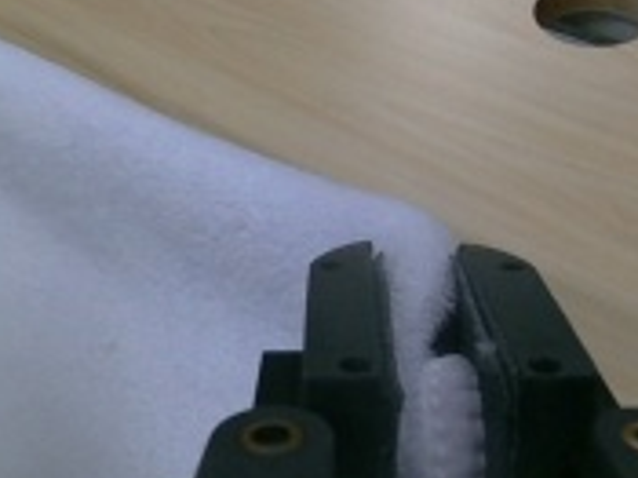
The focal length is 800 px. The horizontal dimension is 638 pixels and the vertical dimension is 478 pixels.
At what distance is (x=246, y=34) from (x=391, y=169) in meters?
0.111

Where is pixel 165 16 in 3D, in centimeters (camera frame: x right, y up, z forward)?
(-7.1, 10.3, 37.3)

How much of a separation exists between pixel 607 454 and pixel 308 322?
0.034 metres

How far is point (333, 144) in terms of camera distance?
29.6 centimetres

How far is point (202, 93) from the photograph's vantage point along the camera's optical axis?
330mm

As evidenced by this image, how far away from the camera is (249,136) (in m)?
0.307

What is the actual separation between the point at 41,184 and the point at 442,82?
17.7 centimetres

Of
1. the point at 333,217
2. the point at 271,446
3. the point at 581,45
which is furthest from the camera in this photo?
the point at 581,45

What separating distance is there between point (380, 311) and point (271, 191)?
0.065 metres

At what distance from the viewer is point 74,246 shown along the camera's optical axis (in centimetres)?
17.4

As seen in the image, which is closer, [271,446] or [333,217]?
[271,446]

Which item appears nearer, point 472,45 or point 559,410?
point 559,410

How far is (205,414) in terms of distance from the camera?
144 mm

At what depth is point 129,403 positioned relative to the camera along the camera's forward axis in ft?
0.526

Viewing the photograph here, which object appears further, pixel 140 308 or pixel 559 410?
pixel 140 308

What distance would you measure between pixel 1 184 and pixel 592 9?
0.250 meters

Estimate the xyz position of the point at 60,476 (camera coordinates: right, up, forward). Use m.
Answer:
(-0.053, -0.049, 0.163)

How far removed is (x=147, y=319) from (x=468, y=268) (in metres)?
0.080

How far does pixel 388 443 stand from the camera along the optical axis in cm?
7.7

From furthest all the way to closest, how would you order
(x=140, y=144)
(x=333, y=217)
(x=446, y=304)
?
(x=140, y=144) → (x=333, y=217) → (x=446, y=304)

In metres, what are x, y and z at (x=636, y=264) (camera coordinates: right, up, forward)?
(0.096, -0.008, 0.237)

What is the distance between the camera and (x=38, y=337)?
174 millimetres

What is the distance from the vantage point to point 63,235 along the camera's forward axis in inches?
6.93
